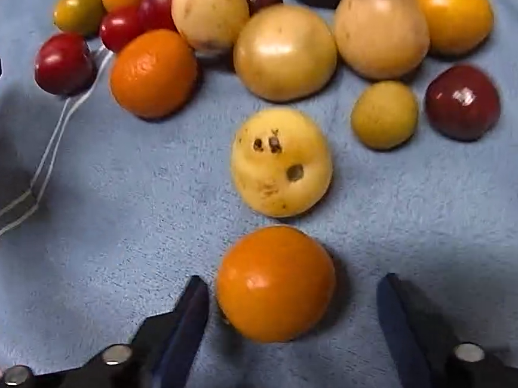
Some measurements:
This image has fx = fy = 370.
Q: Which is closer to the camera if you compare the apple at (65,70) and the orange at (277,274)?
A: the orange
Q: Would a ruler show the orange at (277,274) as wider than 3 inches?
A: no
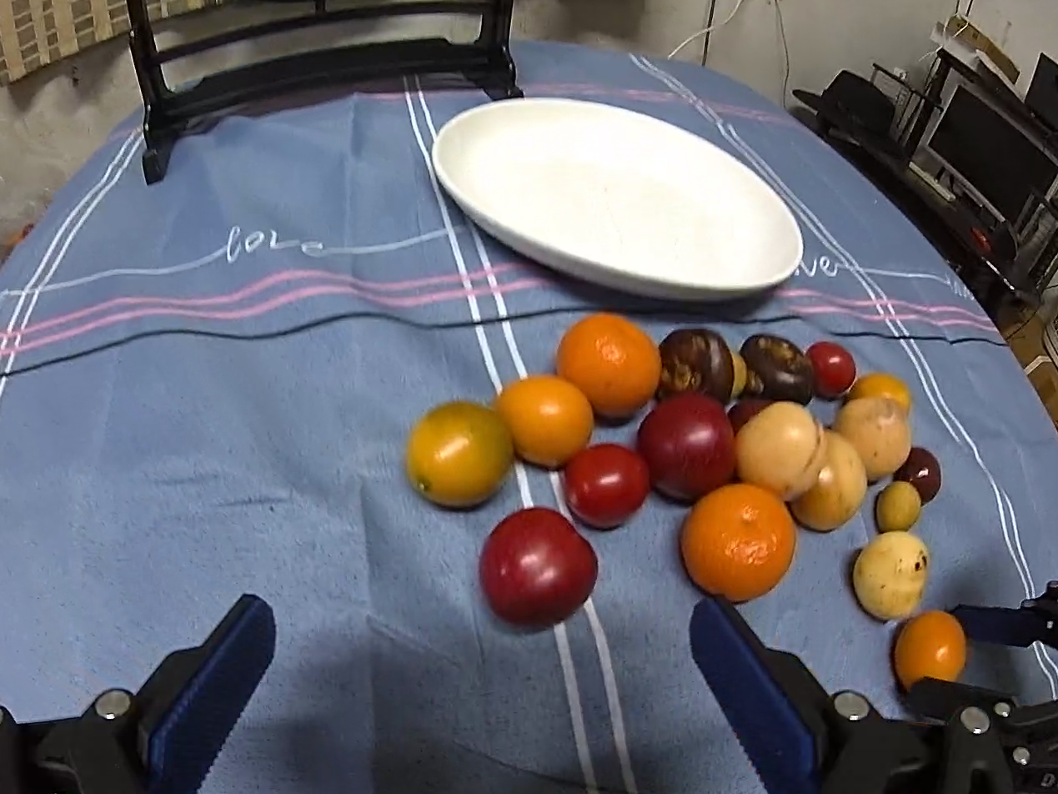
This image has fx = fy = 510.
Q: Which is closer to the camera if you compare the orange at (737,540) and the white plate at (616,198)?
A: the orange
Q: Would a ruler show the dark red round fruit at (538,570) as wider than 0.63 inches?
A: yes
